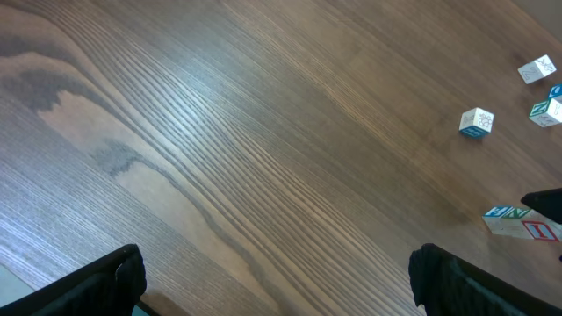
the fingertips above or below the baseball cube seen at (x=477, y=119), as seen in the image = below
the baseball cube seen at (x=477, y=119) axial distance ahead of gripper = 0.33 metres
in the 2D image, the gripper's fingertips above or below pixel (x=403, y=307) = above
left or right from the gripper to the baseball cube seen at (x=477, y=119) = right
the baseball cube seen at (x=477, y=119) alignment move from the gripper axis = 0.29 metres right; 0.06 metres down
